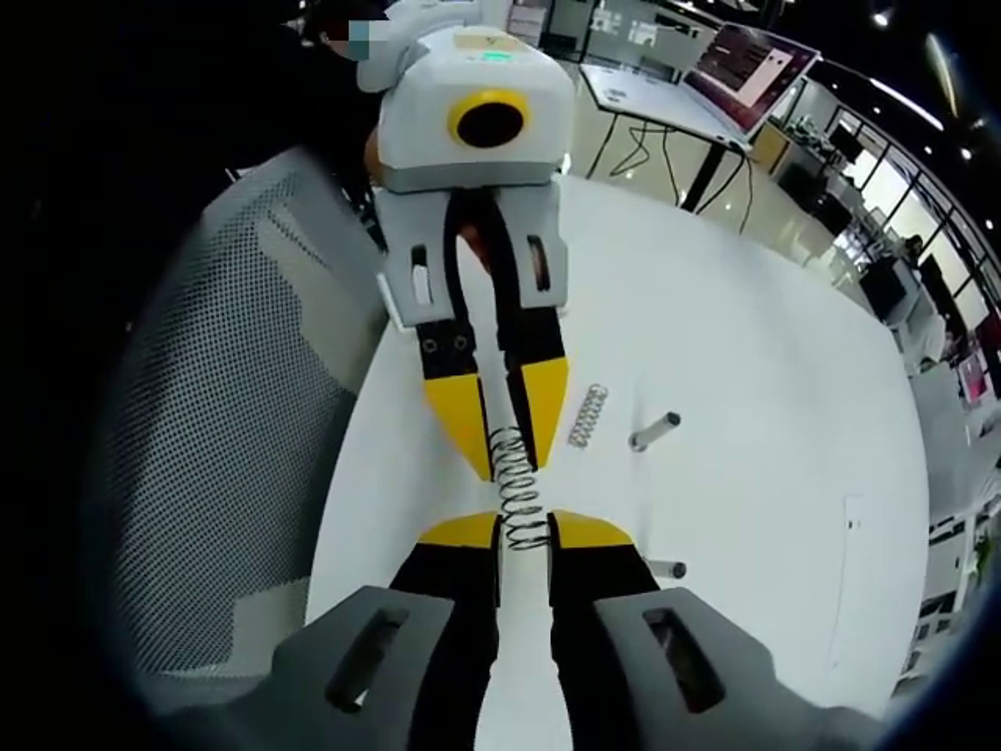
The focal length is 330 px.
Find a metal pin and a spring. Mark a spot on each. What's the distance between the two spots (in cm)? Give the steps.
Metal pin: at (642, 438), depth ≈ 23.9 cm
Spring: at (588, 413), depth ≈ 25.7 cm
Offset across the image ≈ 4.3 cm
Depth offset = 25.7 - 23.9 = 1.8 cm
Distance = √(offset across the image² + depth offset²) = √(4.3² + 1.8²) = 4.7 cm
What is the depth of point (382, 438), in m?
0.233
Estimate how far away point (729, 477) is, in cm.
24.6
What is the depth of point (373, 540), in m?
0.196
